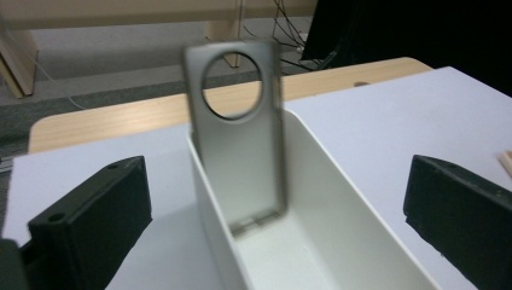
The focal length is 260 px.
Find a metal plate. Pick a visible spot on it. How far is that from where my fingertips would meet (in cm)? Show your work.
Where the fingertips would meet: pixel (279, 160), depth ≈ 11.2 cm
Metal plate: pixel (237, 140), depth ≈ 21.5 cm
Ahead = object depth − fingertip depth = 21.5 − 11.2 = 10.3 cm
Right of the fingertips ≈ -2.5 cm
Down from the fingertips ≈ -1.0 cm
Straight-line distance = √(ahead² + right² + down²) = √(10.3² + (-2.5)² + (-1.0)²) = 10.6 cm
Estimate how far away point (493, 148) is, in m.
0.390
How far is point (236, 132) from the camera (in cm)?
21.2
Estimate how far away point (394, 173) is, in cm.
32.5
